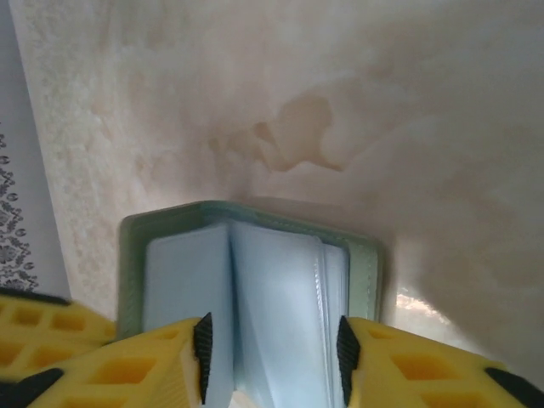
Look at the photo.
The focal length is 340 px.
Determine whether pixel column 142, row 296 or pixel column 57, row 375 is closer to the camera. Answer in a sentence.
Out of pixel column 142, row 296 and pixel column 57, row 375, closest to the camera is pixel column 57, row 375.
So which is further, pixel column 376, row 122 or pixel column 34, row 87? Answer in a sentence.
Of pixel column 376, row 122 and pixel column 34, row 87, the one with the larger depth is pixel column 34, row 87.
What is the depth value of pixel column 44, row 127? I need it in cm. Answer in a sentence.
Measured from the camera, pixel column 44, row 127 is 44.3 cm away.
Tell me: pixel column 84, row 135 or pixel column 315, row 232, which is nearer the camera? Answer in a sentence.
From the camera's viewpoint, the closer of pixel column 84, row 135 and pixel column 315, row 232 is pixel column 315, row 232.
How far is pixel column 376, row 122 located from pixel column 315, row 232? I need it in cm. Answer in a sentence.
The distance from pixel column 376, row 122 to pixel column 315, row 232 is 4.3 cm.
